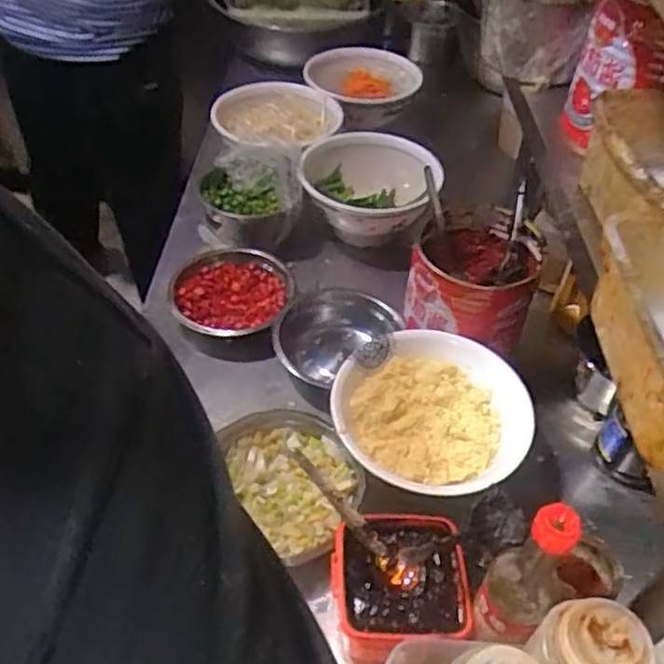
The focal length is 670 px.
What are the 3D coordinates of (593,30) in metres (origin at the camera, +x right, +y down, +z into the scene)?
(0.285, -0.329, 0.730)

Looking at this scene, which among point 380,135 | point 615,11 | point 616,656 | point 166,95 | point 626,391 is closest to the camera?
point 616,656

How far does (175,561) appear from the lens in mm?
193

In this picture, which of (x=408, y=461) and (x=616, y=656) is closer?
(x=616, y=656)

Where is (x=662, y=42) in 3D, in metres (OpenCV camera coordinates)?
(0.332, -0.290, 0.672)

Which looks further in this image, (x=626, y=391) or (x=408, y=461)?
(x=408, y=461)

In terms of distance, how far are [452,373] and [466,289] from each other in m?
0.101

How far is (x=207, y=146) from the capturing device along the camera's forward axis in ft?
3.688

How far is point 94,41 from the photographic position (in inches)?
53.28

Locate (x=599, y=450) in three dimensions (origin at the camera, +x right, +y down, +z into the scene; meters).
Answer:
(0.307, 0.137, 0.770)

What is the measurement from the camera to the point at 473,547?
609mm

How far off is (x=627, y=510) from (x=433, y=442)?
240 mm

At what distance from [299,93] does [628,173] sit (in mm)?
724

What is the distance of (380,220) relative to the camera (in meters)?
0.948

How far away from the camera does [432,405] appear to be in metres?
0.758

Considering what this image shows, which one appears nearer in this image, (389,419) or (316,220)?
(389,419)

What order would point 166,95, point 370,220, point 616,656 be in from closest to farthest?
point 616,656 < point 370,220 < point 166,95

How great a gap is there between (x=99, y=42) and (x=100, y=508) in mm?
1393

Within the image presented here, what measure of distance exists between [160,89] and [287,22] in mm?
329

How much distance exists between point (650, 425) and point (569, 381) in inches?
16.32

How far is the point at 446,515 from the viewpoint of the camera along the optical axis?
64.4 centimetres

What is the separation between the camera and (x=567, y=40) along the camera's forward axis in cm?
86.4

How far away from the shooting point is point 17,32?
1.363 m
